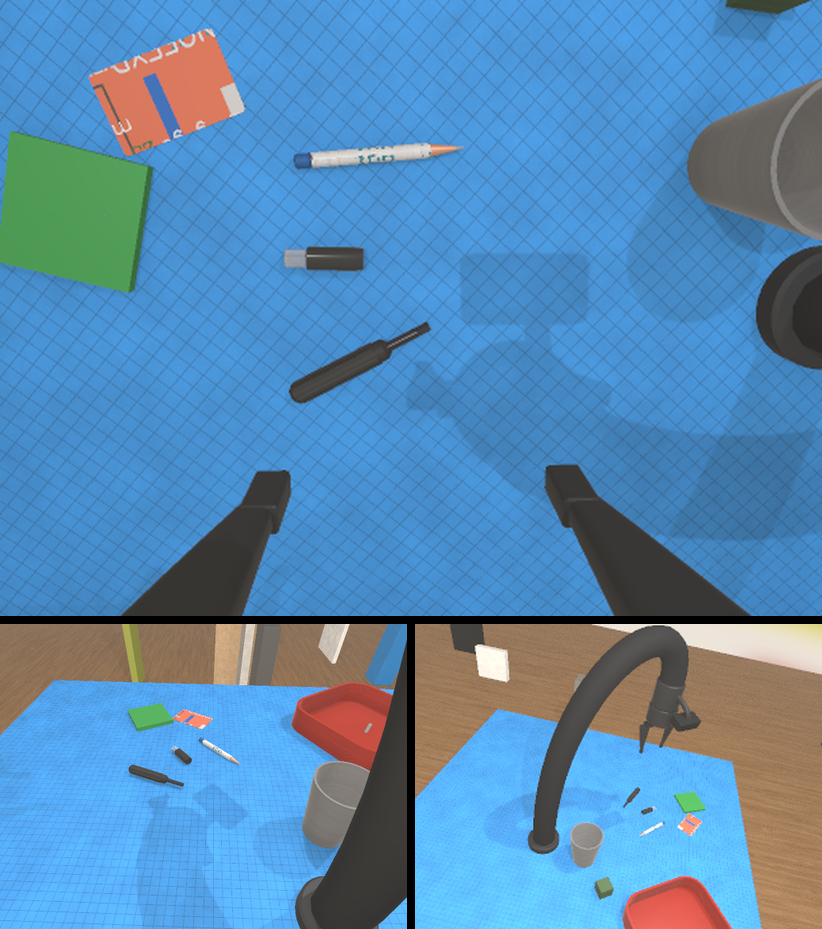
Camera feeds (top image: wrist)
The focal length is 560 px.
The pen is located 27 centimetres from the end effector's fingertips.
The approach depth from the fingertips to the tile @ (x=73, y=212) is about 25 centimetres.
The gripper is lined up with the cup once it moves 19 centimetres right and 8 centimetres up.
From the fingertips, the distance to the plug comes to 26 centimetres.
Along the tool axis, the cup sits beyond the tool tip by 19 centimetres.
